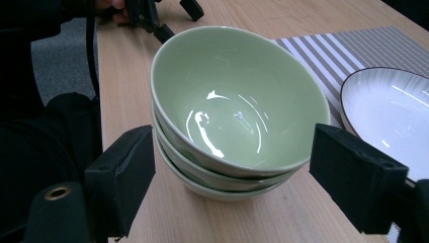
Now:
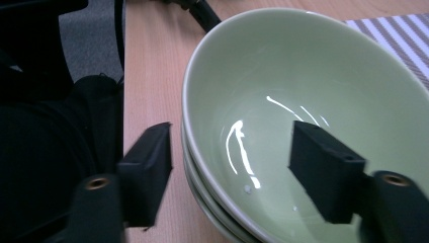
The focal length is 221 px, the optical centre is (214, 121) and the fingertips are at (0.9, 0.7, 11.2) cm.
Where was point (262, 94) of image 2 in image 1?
[212, 89]
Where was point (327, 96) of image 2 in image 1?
[259, 86]
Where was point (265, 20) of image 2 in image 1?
[208, 34]
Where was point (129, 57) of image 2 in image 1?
[102, 74]
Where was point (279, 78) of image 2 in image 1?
[225, 76]
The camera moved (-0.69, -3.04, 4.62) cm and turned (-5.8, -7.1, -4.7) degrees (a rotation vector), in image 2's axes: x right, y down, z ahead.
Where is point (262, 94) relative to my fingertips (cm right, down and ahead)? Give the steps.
In image 1: (212, 89)
Lens distortion: small
Without the rotation = (212, 89) rotated by (5.8, 7.1, 4.7) degrees = (243, 66)
Parallax in y = 66 − 94 = -28 px
Pixels from centre = 66 − 121 = -55 px
Depth = (focal length × move down − pixels from centre × move ahead) ÷ parallax = (221 × (-3.04) − (-55) × 4.62) ÷ (-28) = (-671.84 − (-254.1)) ÷ (-28) = -417.74 ÷ (-28) = 14.9 cm
Right of the camera = (x − centre x) × depth ÷ focal length = (262 − 214) × 14.9 ÷ 221 = 3.2 cm
Down from the camera = (y − centre y) × depth ÷ focal length = (94 − 121) × 14.9 ÷ 221 = -1.8 cm
From the fingertips = (right, down, depth) − fingertips = (3.2, -1.8, 14.9) − (0.9, 0.7, 11.2) = (2.3, -2.5, 3.7) cm
Between the fingers? no
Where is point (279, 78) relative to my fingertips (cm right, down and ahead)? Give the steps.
In image 1: (225, 76)
Lens distortion: small
Without the rotation = (225, 76) rotated by (5.8, 7.1, 4.7) degrees = (258, 54)
Parallax in y = 54 − 78 = -24 px
Pixels from centre = 54 − 121 = -67 px
Depth = (focal length × move down − pixels from centre × move ahead) ÷ parallax = (221 × (-3.04) − (-67) × 4.62) ÷ (-24) = (-671.84 − (-309.54)) ÷ (-24) = -362.3 ÷ (-24) = 15.1 cm
Right of the camera = (x − centre x) × depth ÷ focal length = (279 − 214) × 15.1 ÷ 221 = 4.4 cm
Down from the camera = (y − centre y) × depth ÷ focal length = (78 − 121) × 15.1 ÷ 221 = -2.9 cm
From the fingertips = (right, down, depth) − fingertips = (4.4, -2.9, 15.1) − (0.9, 0.7, 11.2) = (3.5, -3.6, 3.9) cm
Between the fingers? no
